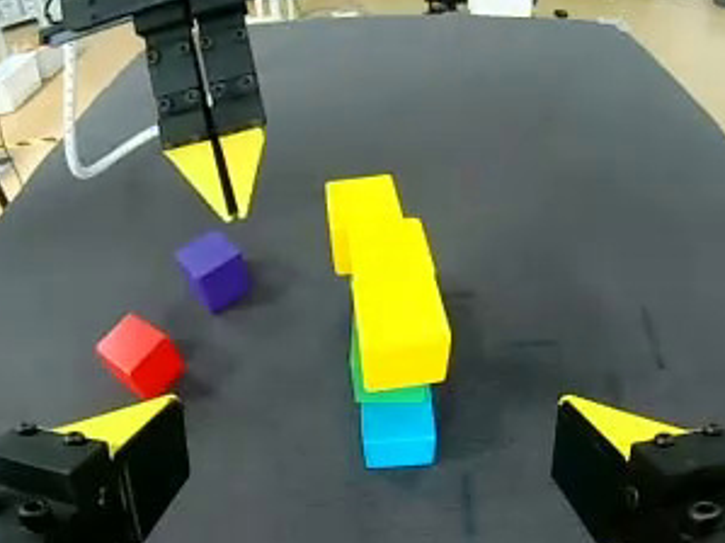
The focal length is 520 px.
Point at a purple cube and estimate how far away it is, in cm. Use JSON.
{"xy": [214, 265], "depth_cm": 27.4}
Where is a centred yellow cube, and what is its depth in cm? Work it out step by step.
Pixel: (398, 313)
Opposite edges: (395, 277), (411, 387)
Size in the image = sqrt((411 - 395)^2 + (387 - 277)^2) = 111 px
True size ≈ 4.0 cm
Distance = focal length * true size / size in the image = 520 * 4.0 / 111 = 18.7 cm
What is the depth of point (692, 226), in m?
0.33
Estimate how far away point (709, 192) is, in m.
0.36
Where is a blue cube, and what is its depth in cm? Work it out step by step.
Pixel: (398, 430)
Opposite edges: (361, 433), (434, 428)
Size in the image = sqrt((434 - 361)^2 + (433 - 428)^2) = 73 px
True size ≈ 3.0 cm
Distance = focal length * true size / size in the image = 520 * 3.0 / 73 = 21.4 cm
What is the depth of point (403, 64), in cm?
53.2
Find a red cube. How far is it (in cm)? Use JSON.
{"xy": [139, 352], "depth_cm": 22.9}
